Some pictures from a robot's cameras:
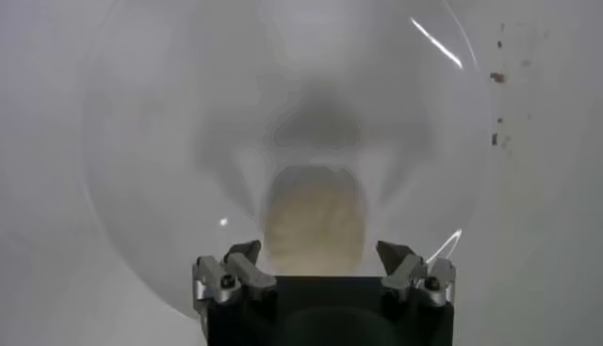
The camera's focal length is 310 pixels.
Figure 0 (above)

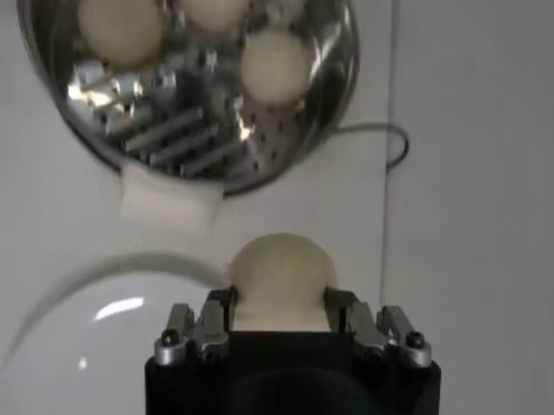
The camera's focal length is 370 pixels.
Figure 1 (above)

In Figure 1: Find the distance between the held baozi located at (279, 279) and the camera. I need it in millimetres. Roughly 213 mm from the viewpoint.
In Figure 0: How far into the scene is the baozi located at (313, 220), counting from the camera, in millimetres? It's roughly 260 mm from the lens.
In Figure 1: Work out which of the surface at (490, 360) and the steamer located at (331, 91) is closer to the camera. Closer: the steamer located at (331, 91)
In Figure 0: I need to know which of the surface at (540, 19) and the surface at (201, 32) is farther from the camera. Looks like the surface at (540, 19).
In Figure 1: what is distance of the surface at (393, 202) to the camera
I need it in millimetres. Its depth is about 605 mm.
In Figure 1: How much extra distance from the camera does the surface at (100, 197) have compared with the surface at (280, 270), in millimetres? Depth difference is 256 mm.
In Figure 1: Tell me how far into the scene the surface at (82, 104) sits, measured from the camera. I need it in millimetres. The camera is 340 mm from the surface at (82, 104).
